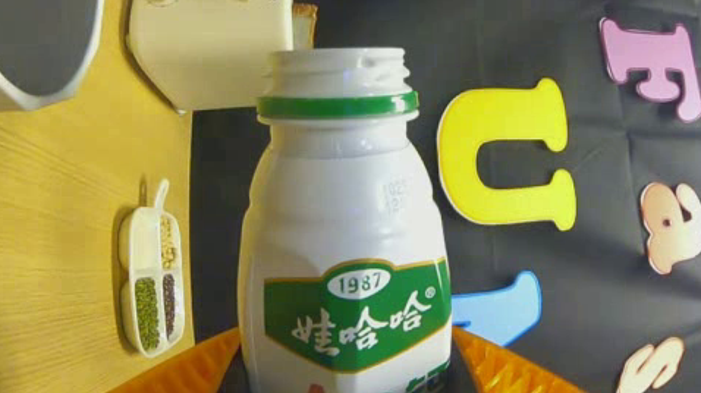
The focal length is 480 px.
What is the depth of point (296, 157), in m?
0.106
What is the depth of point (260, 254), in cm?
10.6
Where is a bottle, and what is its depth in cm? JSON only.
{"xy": [346, 299], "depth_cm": 10.0}
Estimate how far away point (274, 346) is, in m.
0.106
